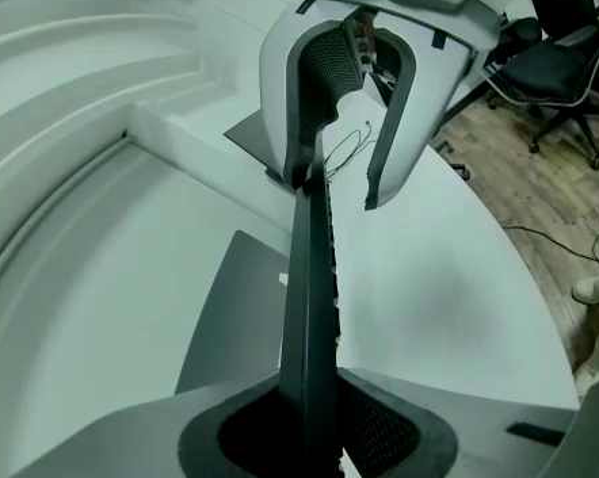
camera proximity the surface at (243, 340) vs the surface at (466, 211): the surface at (466, 211)
measured depth of the surface at (237, 366): 455 millimetres
viewer distance to the surface at (201, 121): 1124 millimetres
camera range gap the surface at (206, 374) over the surface at (423, 404): 346 millimetres
